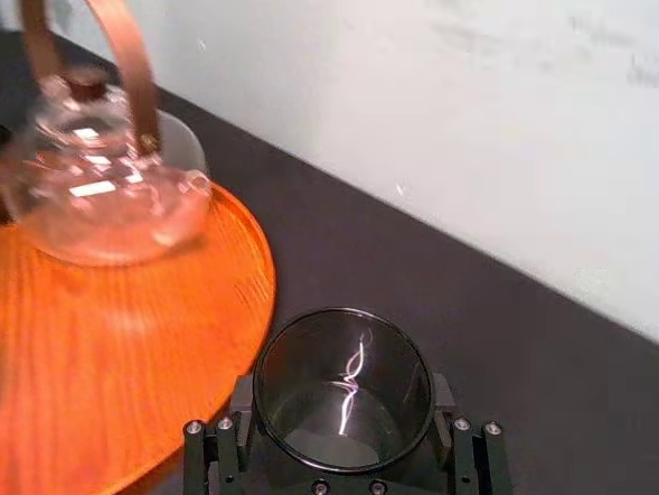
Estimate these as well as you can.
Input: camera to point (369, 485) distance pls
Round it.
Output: around 5 in
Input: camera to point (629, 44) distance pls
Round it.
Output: around 11 in
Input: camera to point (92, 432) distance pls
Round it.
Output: around 9 in
